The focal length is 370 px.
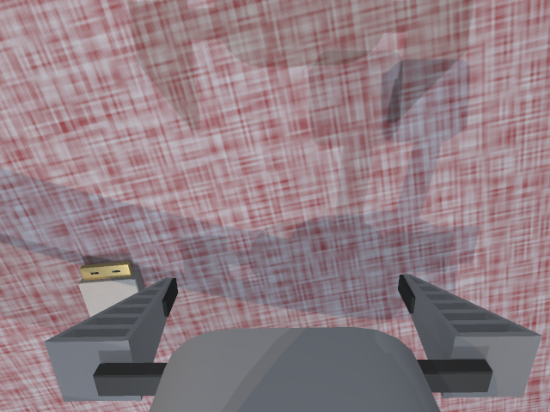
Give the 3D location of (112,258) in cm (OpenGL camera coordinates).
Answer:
(-11.0, -3.6, -25.1)

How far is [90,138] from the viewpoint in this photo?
0.719 ft

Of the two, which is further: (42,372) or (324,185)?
(42,372)

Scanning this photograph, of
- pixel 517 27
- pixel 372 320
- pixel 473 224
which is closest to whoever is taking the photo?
pixel 517 27

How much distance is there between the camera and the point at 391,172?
229mm

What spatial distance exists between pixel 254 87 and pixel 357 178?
0.08 meters

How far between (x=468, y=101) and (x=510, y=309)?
159 millimetres

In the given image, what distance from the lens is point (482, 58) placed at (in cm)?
20.3

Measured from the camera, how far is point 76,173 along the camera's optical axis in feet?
0.75

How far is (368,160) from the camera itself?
22.5cm

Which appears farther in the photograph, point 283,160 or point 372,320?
point 372,320

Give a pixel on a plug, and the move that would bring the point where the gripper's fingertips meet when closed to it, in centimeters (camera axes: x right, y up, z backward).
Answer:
(107,285), offset (-11.7, -1.7, -7.6)

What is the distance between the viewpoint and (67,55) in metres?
0.20

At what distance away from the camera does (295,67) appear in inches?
8.04

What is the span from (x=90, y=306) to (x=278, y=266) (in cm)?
13.2

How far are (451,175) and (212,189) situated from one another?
5.83 inches

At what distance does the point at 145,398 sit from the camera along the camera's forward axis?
304 mm

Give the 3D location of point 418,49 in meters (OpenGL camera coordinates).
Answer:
(0.077, 0.085, -0.201)
